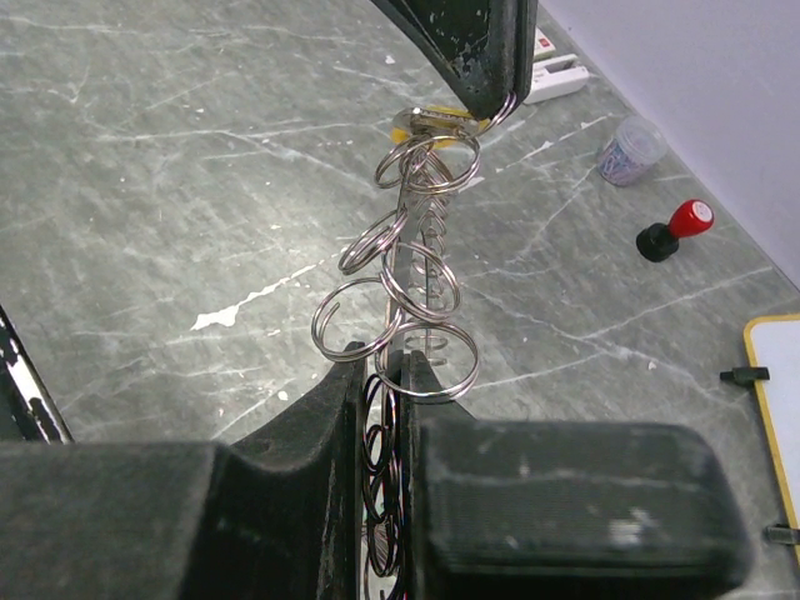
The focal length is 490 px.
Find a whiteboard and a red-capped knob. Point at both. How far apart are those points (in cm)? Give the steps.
Whiteboard: at (770, 336), depth ~ 50.0 cm
Red-capped knob: at (693, 218), depth ~ 49.0 cm
Offset across the image ~ 14.8 cm
Depth offset = 50.0 - 49.0 = 1.0 cm
Straight-line distance = sqrt(offset across the image**2 + depth offset**2) = sqrt(14.8**2 + 1.0**2) = 14.8 cm
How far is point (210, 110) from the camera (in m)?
0.47
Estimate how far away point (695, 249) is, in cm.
57.9
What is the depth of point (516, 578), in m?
0.03
